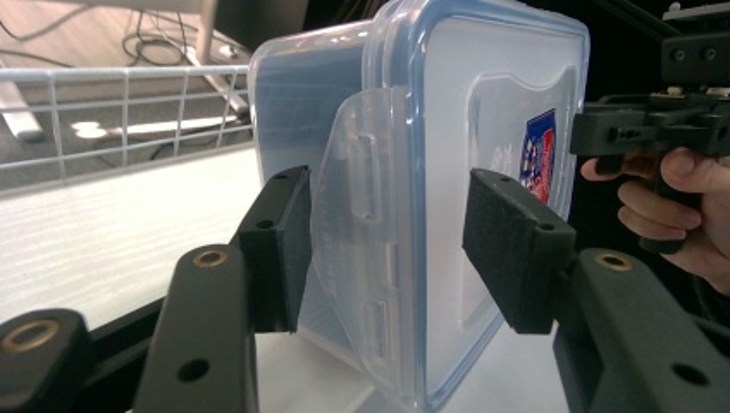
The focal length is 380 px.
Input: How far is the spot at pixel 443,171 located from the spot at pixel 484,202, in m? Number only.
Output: 0.029
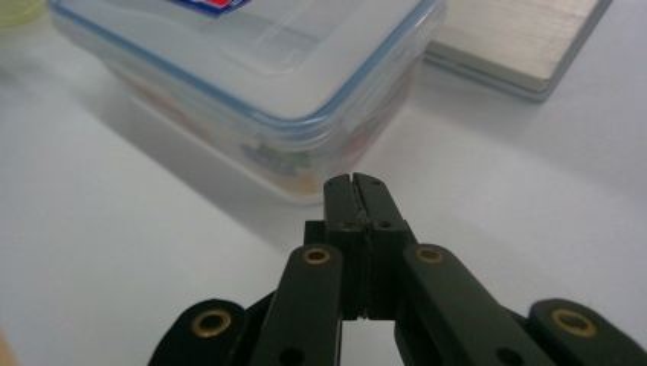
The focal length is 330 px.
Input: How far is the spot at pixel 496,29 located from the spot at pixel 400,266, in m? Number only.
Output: 0.208
